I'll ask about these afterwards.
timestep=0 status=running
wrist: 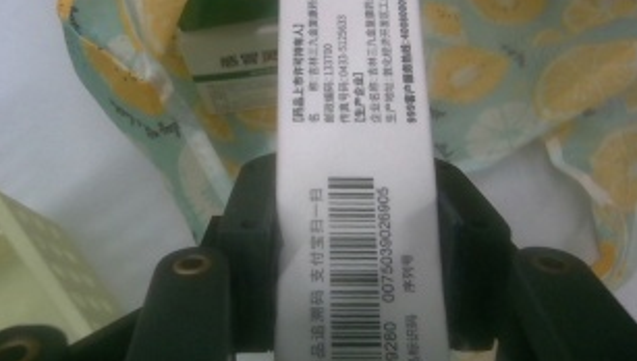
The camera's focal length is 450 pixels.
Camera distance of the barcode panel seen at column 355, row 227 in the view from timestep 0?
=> 0.072 m.
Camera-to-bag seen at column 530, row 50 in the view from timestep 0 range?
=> 0.272 m.
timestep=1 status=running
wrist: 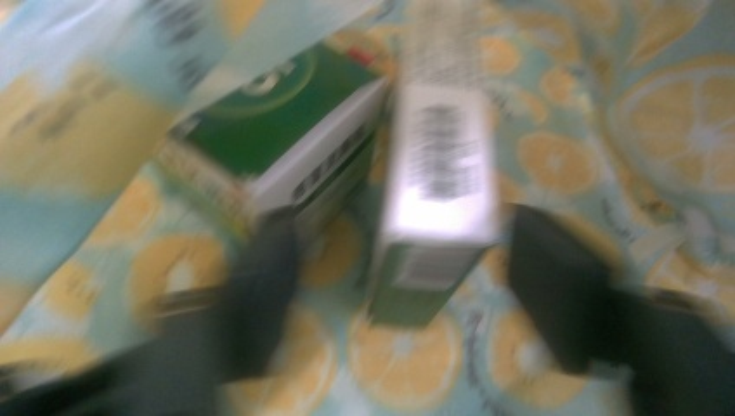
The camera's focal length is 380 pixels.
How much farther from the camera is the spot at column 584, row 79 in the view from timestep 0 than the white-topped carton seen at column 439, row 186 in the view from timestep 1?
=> 0.118 m.
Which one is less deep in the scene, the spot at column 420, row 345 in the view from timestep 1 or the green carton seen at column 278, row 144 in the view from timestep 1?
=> The green carton seen at column 278, row 144 in the view from timestep 1.
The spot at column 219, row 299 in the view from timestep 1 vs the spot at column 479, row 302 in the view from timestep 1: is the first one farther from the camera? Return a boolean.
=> False
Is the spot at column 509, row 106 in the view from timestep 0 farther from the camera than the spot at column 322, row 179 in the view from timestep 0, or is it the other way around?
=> The spot at column 509, row 106 in the view from timestep 0.
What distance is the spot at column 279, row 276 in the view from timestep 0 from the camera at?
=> 0.071 m.
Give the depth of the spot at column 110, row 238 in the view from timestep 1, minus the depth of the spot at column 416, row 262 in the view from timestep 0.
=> 0.107 m.
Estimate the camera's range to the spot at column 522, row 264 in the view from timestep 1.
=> 0.086 m.
